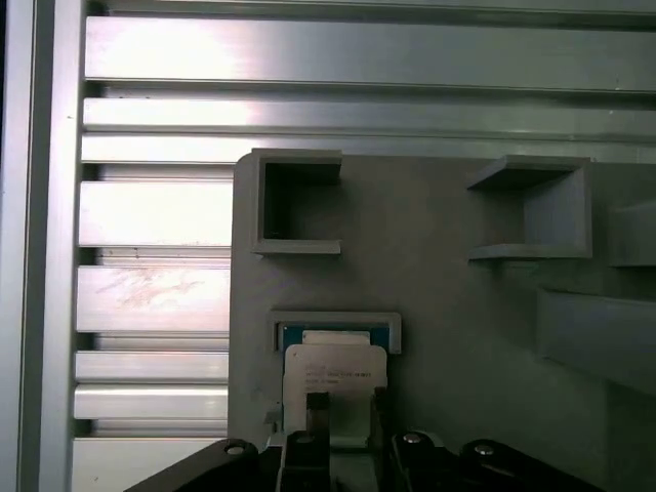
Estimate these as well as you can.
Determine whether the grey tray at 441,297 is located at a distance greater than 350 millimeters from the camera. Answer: no
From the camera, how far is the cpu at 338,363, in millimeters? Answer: The depth is 169 millimeters.
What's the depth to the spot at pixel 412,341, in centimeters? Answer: Roughly 18.6 centimeters.
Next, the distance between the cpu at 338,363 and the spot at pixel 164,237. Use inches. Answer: Roughly 3.9 inches.
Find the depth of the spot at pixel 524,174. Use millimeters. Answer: That's 161 millimeters.
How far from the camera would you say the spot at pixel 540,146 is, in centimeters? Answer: I'd estimate 19.9 centimeters.
